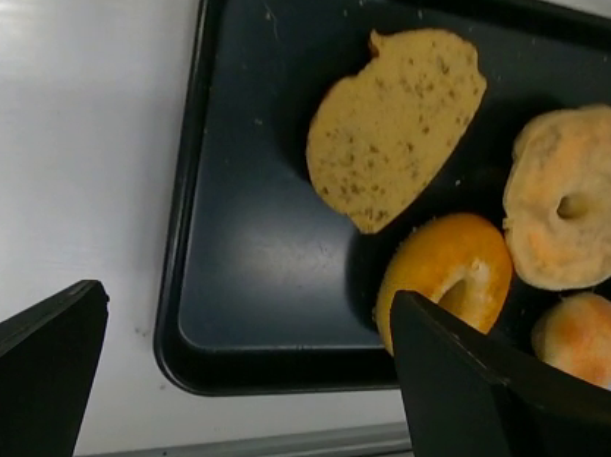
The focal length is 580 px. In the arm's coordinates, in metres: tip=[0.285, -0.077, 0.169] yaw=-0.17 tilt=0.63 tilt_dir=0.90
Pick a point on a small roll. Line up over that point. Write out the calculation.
Small roll: at (580, 337)
Going straight down, the gripper lands at: (155, 166)
Error right in the picture ≈ 0.269 m
Error up in the picture ≈ -0.126 m
Picture right, in the arm's axes = (cos(yaw), sin(yaw)) = (cos(-0.17), sin(-0.17)) = (0.986, -0.169)
Picture up, in the arm's axes = (-sin(yaw), cos(yaw)) = (0.169, 0.986)
Move = error right × picture right + error up × picture up = 0.269 × (0.986, -0.169) + (-0.126) × (0.169, 0.986) = (0.244, -0.170) m
New position = tip + move = (0.285, -0.077) + (0.244, -0.170) = (0.529, -0.247) m
Length of the move = √(0.244² + (-0.170)²) = 0.297 m
Already lined up (within 0.02 m)? 0.297 ≥ 0.02, so no
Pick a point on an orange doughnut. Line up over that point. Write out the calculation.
Orange doughnut: at (444, 279)
Going straight down, the gripper lands at: (155, 166)
Error right in the picture ≈ 0.154 m
Error up in the picture ≈ -0.067 m
Picture right, in the arm's axes = (cos(yaw), sin(yaw)) = (cos(-0.17), sin(-0.17)) = (0.986, -0.169)
Picture up, in the arm's axes = (-sin(yaw), cos(yaw)) = (0.169, 0.986)
Move = error right × picture right + error up × picture up = 0.154 × (0.986, -0.169) + (-0.067) × (0.169, 0.986) = (0.141, -0.092) m
New position = tip + move = (0.285, -0.077) + (0.141, -0.092) = (0.426, -0.169) m
Length of the move = √(0.141² + (-0.092)²) = 0.168 m
Already lined up (within 0.02 m)? 0.168 ≥ 0.02, so no
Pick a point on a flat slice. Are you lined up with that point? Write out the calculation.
Flat slice: at (394, 125)
Going straight down, the gripper lands at: (155, 166)
Error right in the picture ≈ 0.119 m
Error up in the picture ≈ 0.019 m
Picture right, in the arm's axes = (cos(yaw), sin(yaw)) = (cos(-0.17), sin(-0.17)) = (0.986, -0.169)
Picture up, in the arm's axes = (-sin(yaw), cos(yaw)) = (0.169, 0.986)
Move = error right × picture right + error up × picture up = 0.119 × (0.986, -0.169) + 0.019 × (0.169, 0.986) = (0.121, -0.001) m
New position = tip + move = (0.285, -0.077) + (0.121, -0.001) = (0.406, -0.078) m
Length of the move = √(0.121² + (-0.001)²) = 0.121 m
Lined up (within 0.02 m)? 0.121 ≥ 0.02, so no
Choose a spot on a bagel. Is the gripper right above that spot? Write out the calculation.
Bagel: at (585, 195)
Going straight down, the gripper lands at: (155, 166)
Error right in the picture ≈ 0.243 m
Error up in the picture ≈ -0.024 m
Picture right, in the arm's axes = (cos(yaw), sin(yaw)) = (cos(-0.17), sin(-0.17)) = (0.986, -0.169)
Picture up, in the arm's axes = (-sin(yaw), cos(yaw)) = (0.169, 0.986)
Move = error right × picture right + error up × picture up = 0.243 × (0.986, -0.169) + (-0.024) × (0.169, 0.986) = (0.236, -0.065) m
New position = tip + move = (0.285, -0.077) + (0.236, -0.065) = (0.521, -0.142) m
Length of the move = √(0.236² + (-0.065)²) = 0.245 m
Lined up (within 0.02 m)? 0.245 ≥ 0.02, so no
